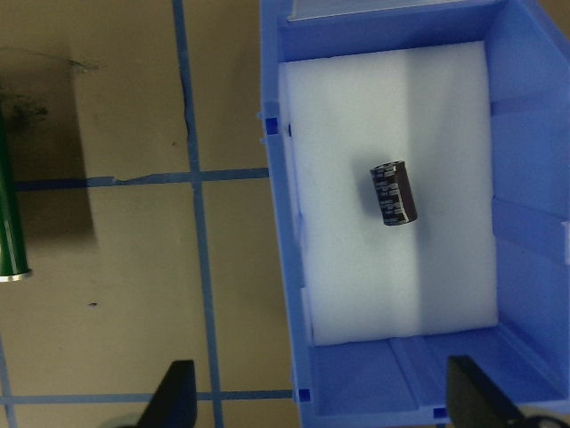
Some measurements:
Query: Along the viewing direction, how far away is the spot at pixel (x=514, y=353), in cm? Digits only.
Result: 35.9
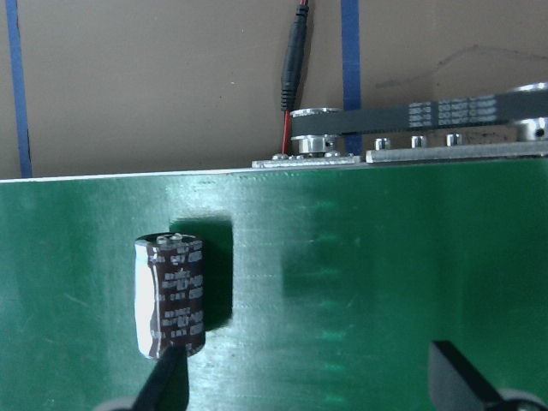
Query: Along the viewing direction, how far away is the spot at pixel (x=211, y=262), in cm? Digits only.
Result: 19.4
